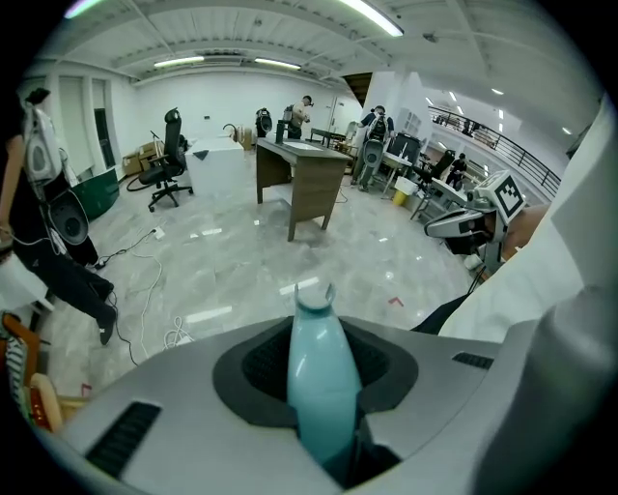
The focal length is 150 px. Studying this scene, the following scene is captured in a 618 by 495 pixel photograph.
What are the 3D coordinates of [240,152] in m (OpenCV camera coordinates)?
(-0.896, -1.191, 1.553)

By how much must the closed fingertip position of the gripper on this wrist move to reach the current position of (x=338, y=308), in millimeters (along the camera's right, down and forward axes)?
(178, 379, 813)

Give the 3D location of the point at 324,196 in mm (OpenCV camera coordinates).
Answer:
(118, -414, 1186)

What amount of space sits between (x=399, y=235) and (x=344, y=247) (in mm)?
895

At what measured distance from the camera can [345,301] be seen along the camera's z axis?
0.971m

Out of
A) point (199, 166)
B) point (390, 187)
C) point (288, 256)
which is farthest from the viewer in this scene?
point (390, 187)

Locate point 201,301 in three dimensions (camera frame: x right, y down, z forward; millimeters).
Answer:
(-712, 363, 772)

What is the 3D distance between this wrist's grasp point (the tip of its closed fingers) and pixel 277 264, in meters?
1.029

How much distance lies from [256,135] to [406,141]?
153.61 inches

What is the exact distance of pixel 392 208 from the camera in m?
2.241

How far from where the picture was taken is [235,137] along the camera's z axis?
2034 mm

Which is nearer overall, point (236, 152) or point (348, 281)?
point (348, 281)

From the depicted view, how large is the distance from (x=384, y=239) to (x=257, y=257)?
137.3cm

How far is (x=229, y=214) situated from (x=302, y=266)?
1007mm

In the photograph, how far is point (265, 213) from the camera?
153.4 centimetres

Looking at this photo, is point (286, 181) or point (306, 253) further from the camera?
point (286, 181)

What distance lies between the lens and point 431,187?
1721mm

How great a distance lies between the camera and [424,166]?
2.264m

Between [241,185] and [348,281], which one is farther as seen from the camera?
[241,185]

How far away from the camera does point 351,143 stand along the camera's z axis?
296.4 centimetres

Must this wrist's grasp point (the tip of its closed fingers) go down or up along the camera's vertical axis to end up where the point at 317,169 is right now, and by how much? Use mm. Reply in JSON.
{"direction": "up", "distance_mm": 590}

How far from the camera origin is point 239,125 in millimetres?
3299

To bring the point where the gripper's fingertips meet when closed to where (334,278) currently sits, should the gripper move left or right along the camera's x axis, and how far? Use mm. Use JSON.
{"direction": "right", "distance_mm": 174}

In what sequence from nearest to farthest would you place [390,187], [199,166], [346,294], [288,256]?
[346,294] → [288,256] → [199,166] → [390,187]

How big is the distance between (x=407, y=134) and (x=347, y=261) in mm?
2870

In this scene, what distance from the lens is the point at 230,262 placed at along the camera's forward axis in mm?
1024

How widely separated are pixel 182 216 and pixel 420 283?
8.485ft
